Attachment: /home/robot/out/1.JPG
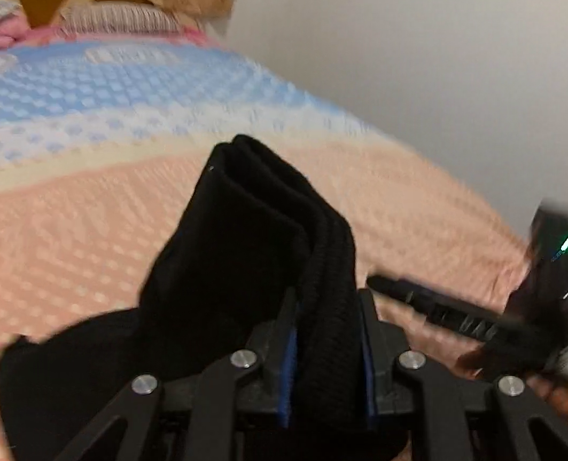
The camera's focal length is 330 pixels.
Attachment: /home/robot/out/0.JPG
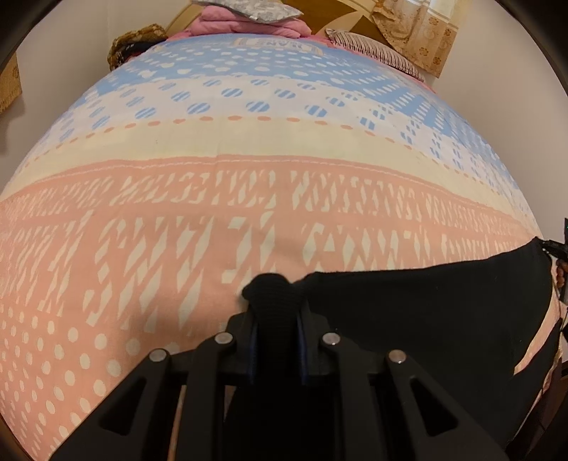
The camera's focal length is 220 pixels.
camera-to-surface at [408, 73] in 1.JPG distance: 110 centimeters
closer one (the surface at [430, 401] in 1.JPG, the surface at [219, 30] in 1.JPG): the surface at [430, 401] in 1.JPG
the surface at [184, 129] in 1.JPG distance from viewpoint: 46 centimeters
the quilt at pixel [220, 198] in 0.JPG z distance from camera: 13 centimeters
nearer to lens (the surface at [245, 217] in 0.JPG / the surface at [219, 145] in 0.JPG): the surface at [245, 217] in 0.JPG
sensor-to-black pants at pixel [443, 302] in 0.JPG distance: 13 centimeters
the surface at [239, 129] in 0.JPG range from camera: 17 centimeters
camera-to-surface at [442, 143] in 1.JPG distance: 110 centimeters
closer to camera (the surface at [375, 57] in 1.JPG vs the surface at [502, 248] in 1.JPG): the surface at [502, 248] in 1.JPG
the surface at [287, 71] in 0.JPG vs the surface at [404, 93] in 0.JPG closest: the surface at [287, 71] in 0.JPG
